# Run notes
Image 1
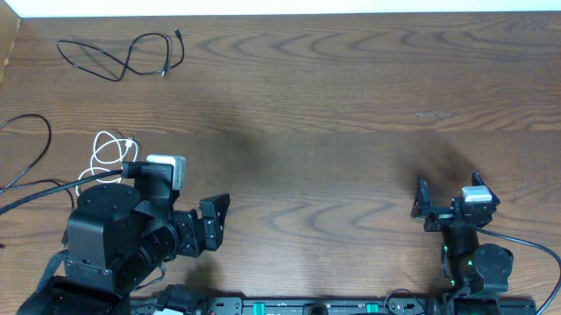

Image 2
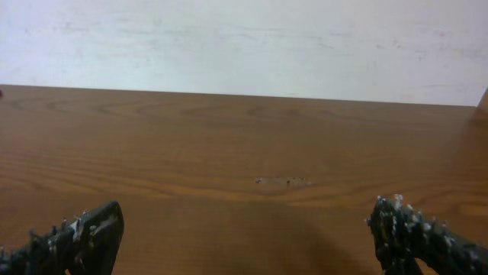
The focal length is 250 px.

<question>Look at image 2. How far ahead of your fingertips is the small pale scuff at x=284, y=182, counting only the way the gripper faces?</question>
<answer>Approx. 22.4 cm</answer>
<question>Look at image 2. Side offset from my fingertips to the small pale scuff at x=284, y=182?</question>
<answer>Right 5.9 cm</answer>
